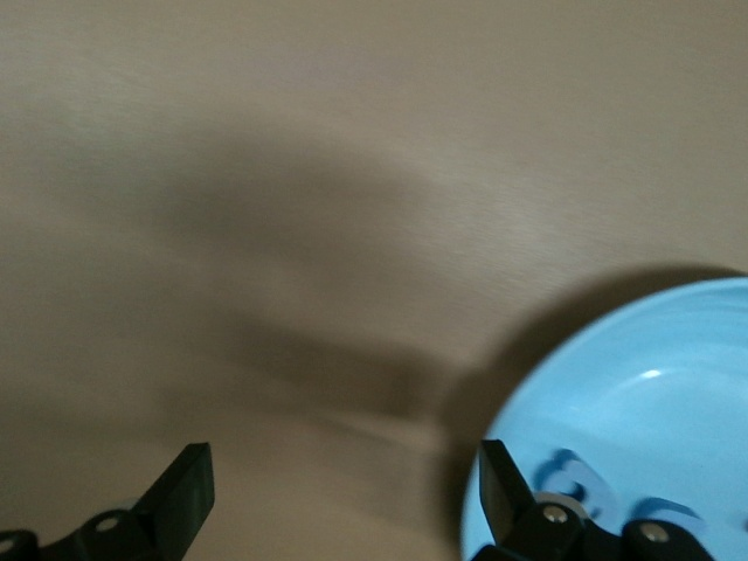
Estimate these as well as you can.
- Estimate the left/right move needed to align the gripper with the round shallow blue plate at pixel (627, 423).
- Should be 113 mm to the right.
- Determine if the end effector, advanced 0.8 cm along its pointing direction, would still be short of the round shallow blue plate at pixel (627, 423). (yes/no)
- yes
